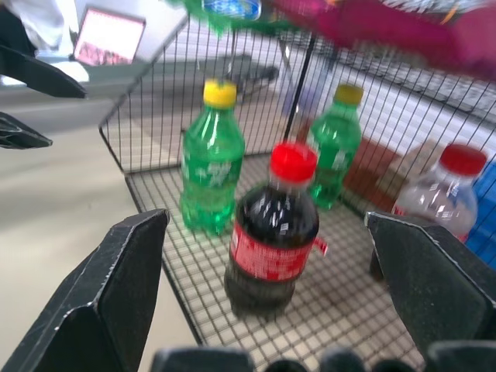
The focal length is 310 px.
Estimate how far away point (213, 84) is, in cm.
26.5
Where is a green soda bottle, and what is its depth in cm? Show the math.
Location: (214, 142)
Edges: (183, 151), (241, 161)
Size in the image = sqrt((241 - 183)^2 + (161 - 151)^2) = 59 px
Actual size: about 5.6 cm
Depth = focal length * actual size / size in the image = 310 * 5.6 / 59 = 29.4 cm
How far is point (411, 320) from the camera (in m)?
0.079
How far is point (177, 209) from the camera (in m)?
0.376
